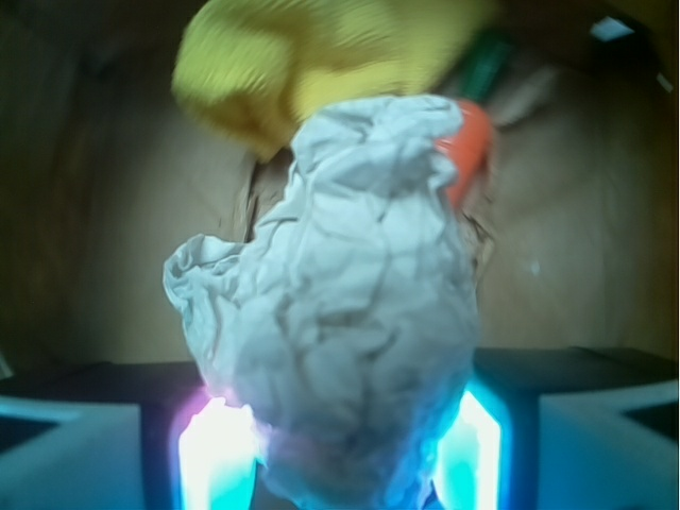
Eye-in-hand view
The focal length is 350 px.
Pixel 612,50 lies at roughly 0.13 m from the camera.
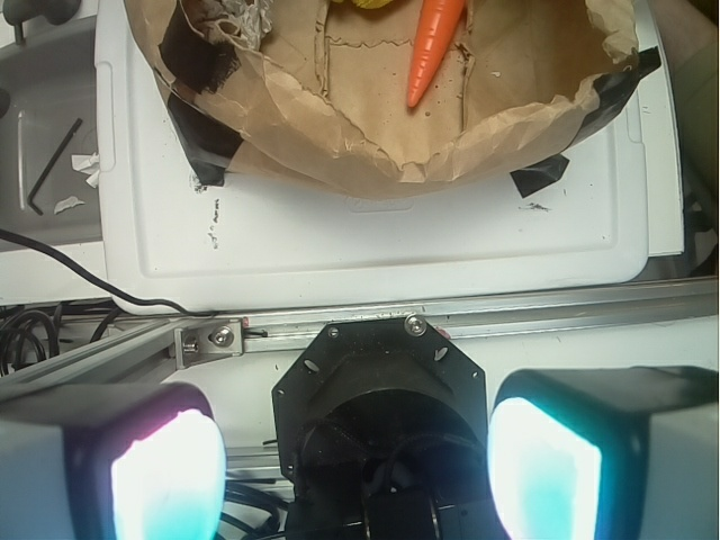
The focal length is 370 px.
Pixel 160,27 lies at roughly 0.16 m from the camera.
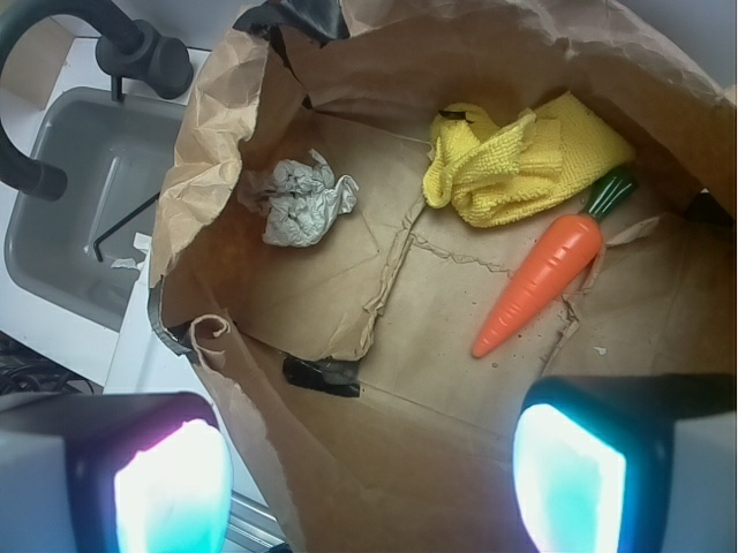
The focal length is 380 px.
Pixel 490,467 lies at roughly 0.22 m from the camera.
